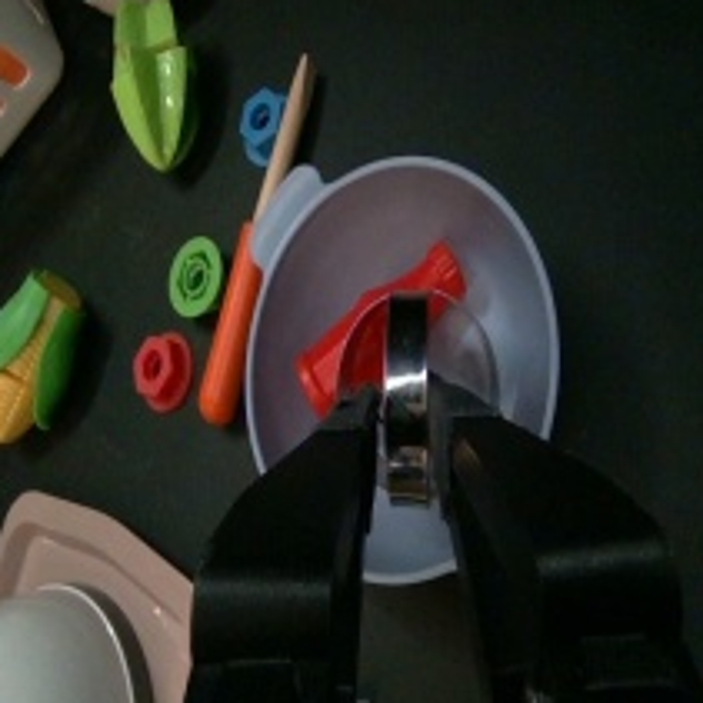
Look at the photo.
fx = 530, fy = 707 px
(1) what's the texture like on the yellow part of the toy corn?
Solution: it's bumpy, with rows of little kernels.
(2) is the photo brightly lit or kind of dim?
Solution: it's kind of dim, with a dark background and soft shadows.
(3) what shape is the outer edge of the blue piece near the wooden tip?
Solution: it has a hexagonal edge, like a nut.
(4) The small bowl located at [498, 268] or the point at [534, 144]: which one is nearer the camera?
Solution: small bowl located at [498, 268]
